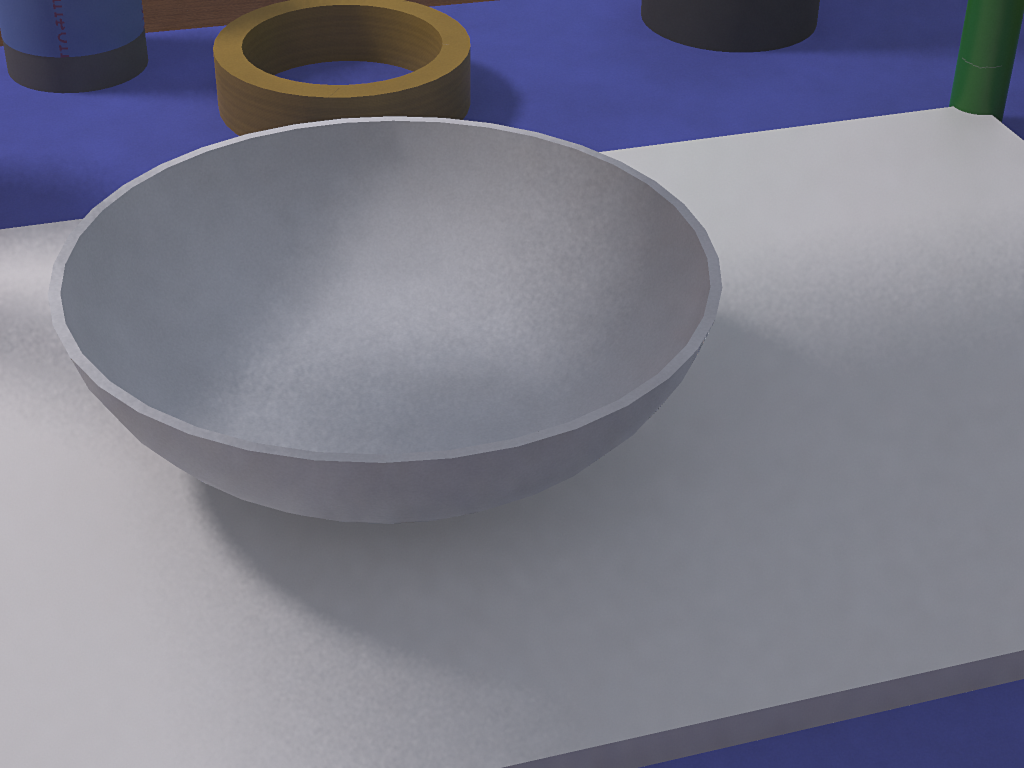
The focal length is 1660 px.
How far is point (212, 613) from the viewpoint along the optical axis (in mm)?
390

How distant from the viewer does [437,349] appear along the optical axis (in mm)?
477

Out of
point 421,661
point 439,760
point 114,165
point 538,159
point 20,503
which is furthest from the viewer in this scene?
point 114,165

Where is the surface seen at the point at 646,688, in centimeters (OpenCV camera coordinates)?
(3.0, 6.8, 37.2)

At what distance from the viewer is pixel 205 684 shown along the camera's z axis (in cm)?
37.1

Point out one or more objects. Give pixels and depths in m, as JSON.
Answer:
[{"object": "bowl", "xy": [386, 313], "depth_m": 0.490}]

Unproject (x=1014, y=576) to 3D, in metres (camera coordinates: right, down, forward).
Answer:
(0.123, 0.047, 0.406)

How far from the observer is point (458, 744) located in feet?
1.173

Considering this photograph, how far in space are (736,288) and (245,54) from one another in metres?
0.232

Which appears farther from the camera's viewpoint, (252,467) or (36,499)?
(36,499)

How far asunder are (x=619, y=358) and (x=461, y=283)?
6.4 cm

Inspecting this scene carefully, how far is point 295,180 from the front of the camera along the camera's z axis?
49.2 cm

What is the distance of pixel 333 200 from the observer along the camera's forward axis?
49.6cm

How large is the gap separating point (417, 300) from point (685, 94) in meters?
0.209

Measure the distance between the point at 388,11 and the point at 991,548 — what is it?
353 millimetres

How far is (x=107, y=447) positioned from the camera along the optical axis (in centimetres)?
44.3

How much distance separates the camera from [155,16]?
7.407ft

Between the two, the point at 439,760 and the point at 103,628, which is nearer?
the point at 439,760
